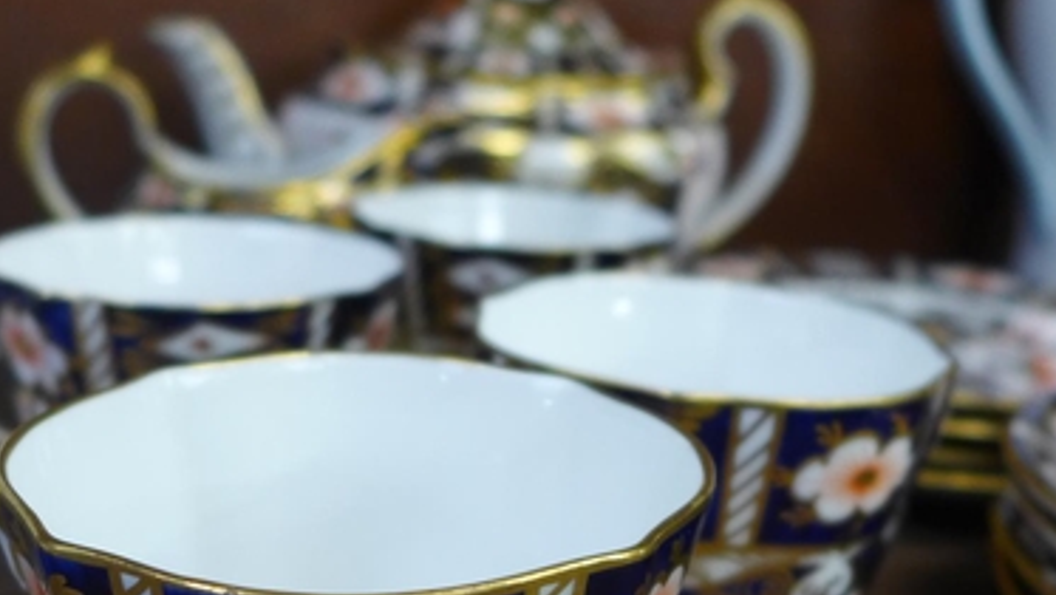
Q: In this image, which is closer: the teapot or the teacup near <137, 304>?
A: the teacup
